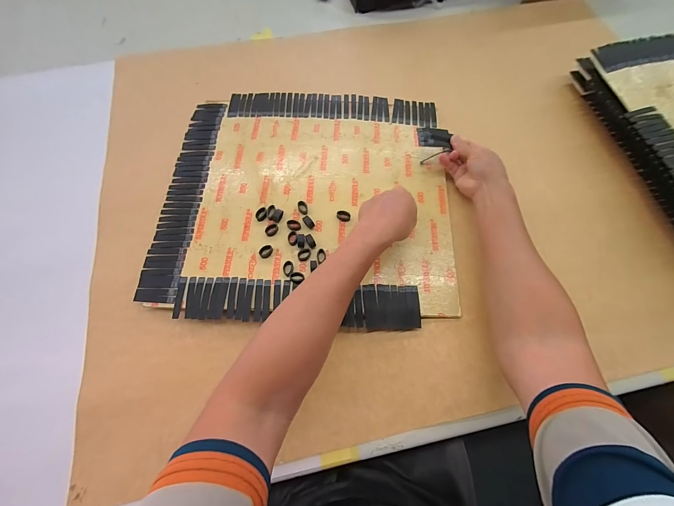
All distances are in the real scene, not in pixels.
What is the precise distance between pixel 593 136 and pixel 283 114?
562 millimetres

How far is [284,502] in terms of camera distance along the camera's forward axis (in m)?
0.448

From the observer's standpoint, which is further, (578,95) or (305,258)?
(578,95)

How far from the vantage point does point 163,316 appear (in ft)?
1.314

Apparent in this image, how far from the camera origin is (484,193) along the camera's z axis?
16.51 inches

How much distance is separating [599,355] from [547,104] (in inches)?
18.53

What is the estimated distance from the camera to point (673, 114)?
47.8 centimetres

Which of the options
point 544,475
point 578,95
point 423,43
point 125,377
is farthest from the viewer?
point 423,43

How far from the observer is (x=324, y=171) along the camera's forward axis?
0.477 m

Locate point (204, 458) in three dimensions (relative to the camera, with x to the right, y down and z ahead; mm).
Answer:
(-92, 143, 199)

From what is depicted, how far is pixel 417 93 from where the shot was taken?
22.42 inches

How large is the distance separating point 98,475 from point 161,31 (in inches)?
32.93

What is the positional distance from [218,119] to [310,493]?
647mm

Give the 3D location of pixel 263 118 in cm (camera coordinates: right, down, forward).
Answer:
(-13.4, -24.5, 52.1)

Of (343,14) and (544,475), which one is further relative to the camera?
(343,14)

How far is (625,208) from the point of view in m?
0.456

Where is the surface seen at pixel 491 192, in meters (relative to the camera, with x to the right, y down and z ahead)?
(0.222, -0.086, 0.410)

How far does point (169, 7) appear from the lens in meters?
0.680

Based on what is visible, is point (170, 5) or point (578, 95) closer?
point (578, 95)

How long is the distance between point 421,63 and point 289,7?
0.350 meters

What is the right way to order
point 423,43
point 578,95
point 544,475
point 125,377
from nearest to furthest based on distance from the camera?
point 544,475 → point 125,377 → point 578,95 → point 423,43

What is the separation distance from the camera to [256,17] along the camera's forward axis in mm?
678

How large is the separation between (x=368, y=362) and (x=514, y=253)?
234 mm
